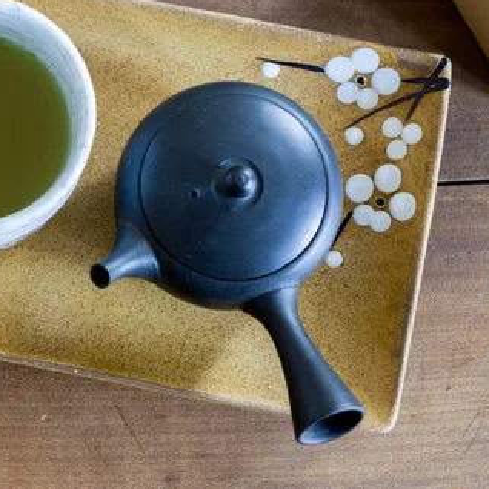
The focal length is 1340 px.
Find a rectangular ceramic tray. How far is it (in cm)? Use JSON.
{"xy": [46, 274], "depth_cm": 51.6}
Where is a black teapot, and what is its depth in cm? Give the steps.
Position in the image: (236, 223)
Endpoints: (177, 94), (334, 439)
Size in pixels = √((334 − 177)² + (439 − 94)²) = 379 px
True size ≈ 13.1 cm
Distance from the camera = focal length × true size / size in pixels = 1340 × 13.1 / 379 = 46.3 cm
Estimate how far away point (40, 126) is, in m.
0.50
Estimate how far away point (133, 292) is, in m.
0.52
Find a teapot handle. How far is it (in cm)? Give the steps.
Position in the image: (306, 372)
Endpoints: (266, 292), (337, 437)
Size in pixels = √((337 − 266)² + (437 − 292)²) = 161 px
True size ≈ 5.3 cm
Distance from the camera = focal length × true size / size in pixels = 1340 × 5.3 / 161 = 44.1 cm
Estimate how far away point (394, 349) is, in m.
0.52
